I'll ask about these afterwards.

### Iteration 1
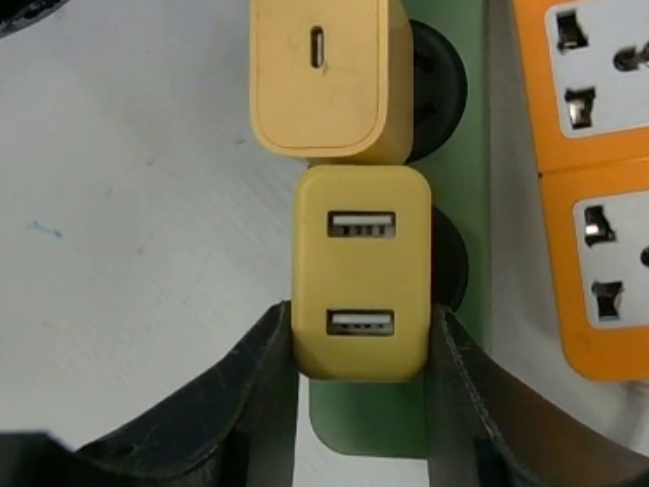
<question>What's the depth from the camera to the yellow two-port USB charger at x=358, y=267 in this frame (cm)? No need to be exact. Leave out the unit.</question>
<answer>13</answer>
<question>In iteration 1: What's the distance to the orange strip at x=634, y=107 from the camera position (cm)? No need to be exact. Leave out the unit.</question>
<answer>16</answer>
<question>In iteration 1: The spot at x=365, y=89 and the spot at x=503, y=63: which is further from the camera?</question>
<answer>spot at x=503, y=63</answer>

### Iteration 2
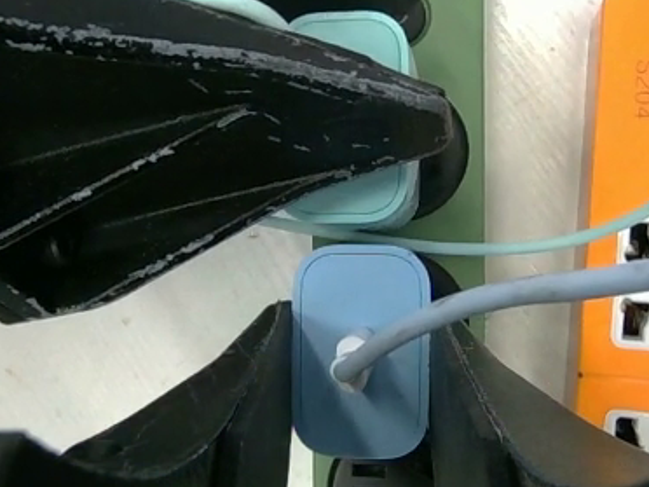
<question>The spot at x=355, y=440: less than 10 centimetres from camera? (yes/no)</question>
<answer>No.</answer>
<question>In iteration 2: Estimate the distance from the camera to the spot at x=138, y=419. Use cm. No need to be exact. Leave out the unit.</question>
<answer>9</answer>
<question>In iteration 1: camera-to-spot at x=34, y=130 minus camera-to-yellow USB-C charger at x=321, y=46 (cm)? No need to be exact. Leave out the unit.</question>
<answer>14</answer>
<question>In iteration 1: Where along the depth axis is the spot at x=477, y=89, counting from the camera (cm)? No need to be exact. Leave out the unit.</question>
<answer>17</answer>
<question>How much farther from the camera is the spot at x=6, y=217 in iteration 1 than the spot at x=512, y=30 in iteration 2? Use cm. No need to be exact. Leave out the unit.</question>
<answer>8</answer>
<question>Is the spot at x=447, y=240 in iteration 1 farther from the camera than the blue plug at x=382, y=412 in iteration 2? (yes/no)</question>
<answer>Yes.</answer>
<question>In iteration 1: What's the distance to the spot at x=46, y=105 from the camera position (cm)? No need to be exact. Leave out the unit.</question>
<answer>26</answer>
